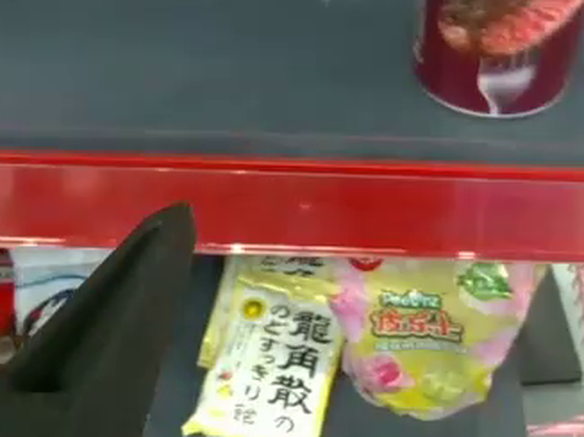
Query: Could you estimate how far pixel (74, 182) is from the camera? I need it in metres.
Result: About 0.239 metres.
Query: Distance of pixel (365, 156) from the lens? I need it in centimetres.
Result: About 22.3 centimetres.
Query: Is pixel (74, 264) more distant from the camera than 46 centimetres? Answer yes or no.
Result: Yes.
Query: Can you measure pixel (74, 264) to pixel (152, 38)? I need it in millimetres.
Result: About 436 millimetres.
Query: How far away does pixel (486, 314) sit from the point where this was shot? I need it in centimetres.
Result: About 45.5 centimetres.
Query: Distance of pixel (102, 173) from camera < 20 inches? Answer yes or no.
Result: Yes.
